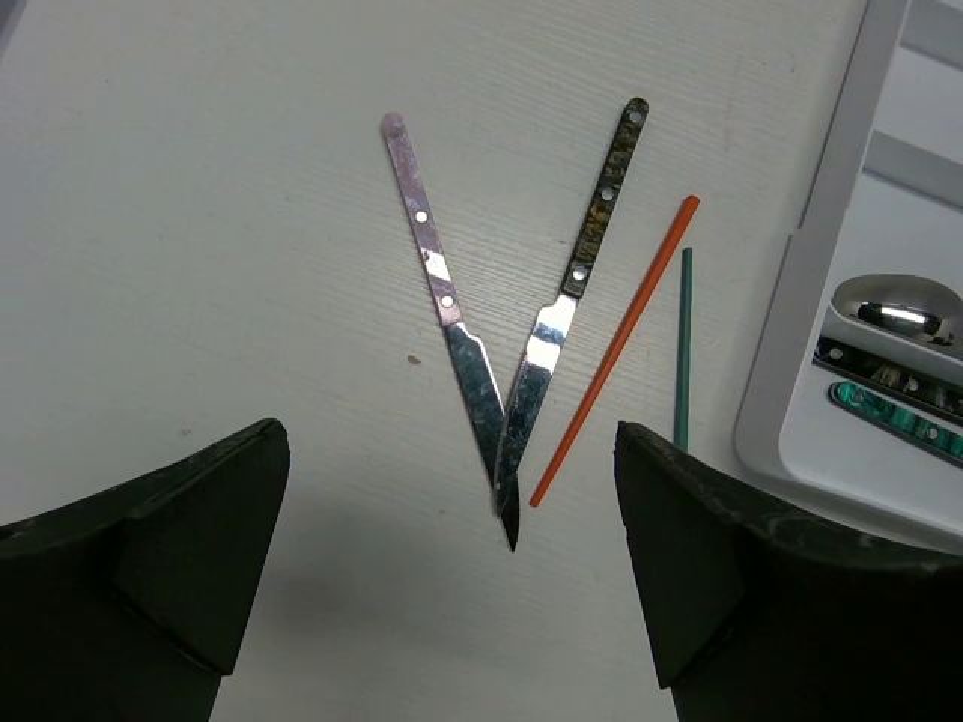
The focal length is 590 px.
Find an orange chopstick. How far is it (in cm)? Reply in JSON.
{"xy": [616, 354], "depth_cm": 31.5}
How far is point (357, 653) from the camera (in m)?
0.299
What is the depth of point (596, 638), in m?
0.309
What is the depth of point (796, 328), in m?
0.294
